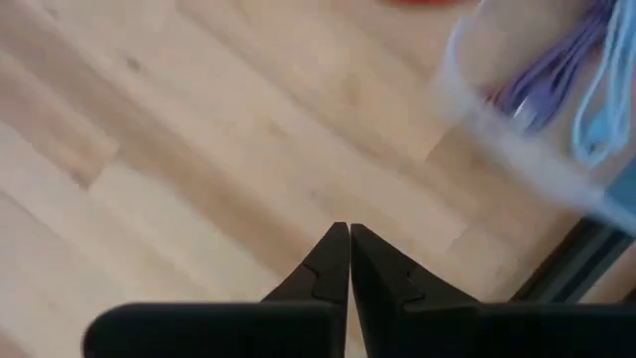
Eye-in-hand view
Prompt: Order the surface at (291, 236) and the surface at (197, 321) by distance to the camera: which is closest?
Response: surface at (197, 321)

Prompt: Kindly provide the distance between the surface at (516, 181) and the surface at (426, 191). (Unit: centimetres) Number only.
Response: 5.8

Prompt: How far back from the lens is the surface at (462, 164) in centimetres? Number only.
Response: 21.6

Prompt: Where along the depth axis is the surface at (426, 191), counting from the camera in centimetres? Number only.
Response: 21.9

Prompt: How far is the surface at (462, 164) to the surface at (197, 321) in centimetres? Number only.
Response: 21.3

